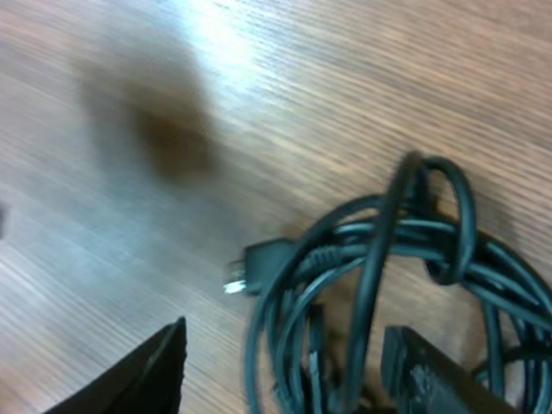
> Determine the axial distance between the fingertips and the plug seen at (x=251, y=271).
a. 6.5 cm
b. 10.5 cm
a
> Operator check: the plug seen at (x=251, y=271) left or right of TCP?
a. right
b. left
b
